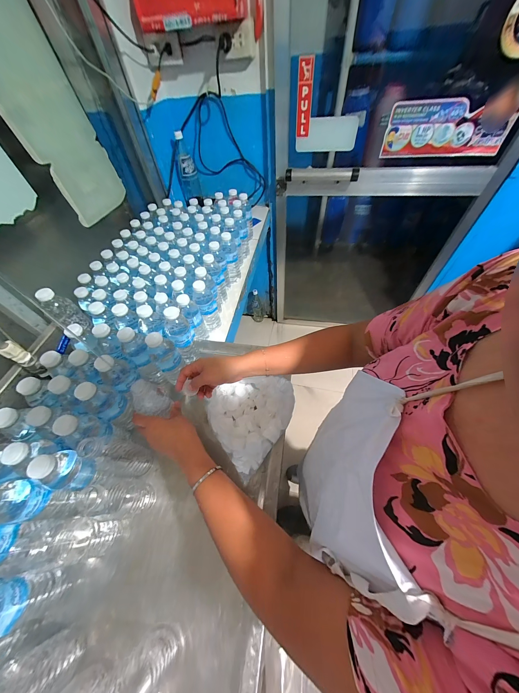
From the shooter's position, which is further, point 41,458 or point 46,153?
point 46,153

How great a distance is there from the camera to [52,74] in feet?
1.786

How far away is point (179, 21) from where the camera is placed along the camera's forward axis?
2.294 feet

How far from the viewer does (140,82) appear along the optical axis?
0.812 metres

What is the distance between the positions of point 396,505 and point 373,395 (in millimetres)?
112

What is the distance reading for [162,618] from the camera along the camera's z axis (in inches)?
14.38

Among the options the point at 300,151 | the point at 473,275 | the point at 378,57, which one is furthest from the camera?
the point at 378,57

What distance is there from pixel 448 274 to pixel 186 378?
1.473 metres

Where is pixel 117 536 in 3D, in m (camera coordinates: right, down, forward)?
(-0.266, 0.356, 0.426)

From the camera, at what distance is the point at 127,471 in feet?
1.477

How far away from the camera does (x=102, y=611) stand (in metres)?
0.396

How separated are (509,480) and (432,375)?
9.6 centimetres

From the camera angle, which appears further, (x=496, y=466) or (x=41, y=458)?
(x=41, y=458)

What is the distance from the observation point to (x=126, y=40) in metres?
0.705

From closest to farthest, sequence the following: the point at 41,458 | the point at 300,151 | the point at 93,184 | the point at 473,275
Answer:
the point at 473,275 → the point at 41,458 → the point at 93,184 → the point at 300,151

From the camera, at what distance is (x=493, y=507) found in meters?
0.137

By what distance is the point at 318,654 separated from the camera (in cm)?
20.6

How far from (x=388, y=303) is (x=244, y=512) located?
212.7 centimetres

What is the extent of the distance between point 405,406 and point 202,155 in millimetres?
1283

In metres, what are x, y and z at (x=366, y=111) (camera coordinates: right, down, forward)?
(0.639, -1.404, 1.363)

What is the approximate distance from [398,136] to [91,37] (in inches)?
41.23

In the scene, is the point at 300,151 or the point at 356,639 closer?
the point at 356,639

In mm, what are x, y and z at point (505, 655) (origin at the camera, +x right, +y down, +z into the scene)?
(122, 153, 113)
